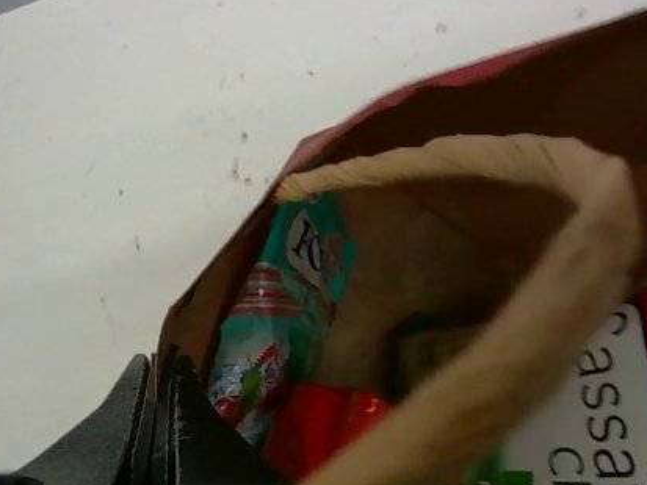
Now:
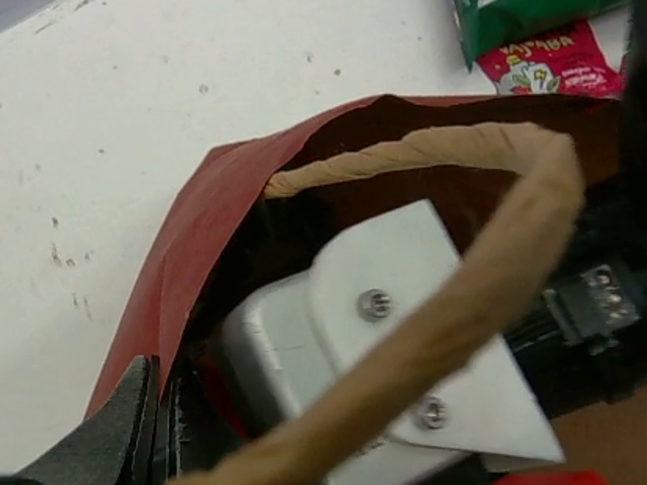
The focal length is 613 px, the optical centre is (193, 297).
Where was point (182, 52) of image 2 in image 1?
out of view
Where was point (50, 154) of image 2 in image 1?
[258, 65]
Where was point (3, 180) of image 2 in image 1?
[204, 82]
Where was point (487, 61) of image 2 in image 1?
out of view
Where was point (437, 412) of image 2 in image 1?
moved
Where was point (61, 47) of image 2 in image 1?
out of view
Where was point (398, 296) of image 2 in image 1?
moved
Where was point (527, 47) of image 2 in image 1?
out of view
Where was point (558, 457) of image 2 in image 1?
moved
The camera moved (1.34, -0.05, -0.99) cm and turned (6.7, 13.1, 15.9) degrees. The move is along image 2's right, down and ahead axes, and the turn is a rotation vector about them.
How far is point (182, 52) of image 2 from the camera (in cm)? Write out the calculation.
Same point in image 1: out of view, so can't triangulate
Depth: about 51.8 cm
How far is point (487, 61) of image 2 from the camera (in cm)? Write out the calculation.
Same point in image 1: out of view, so can't triangulate
Depth: about 46.3 cm
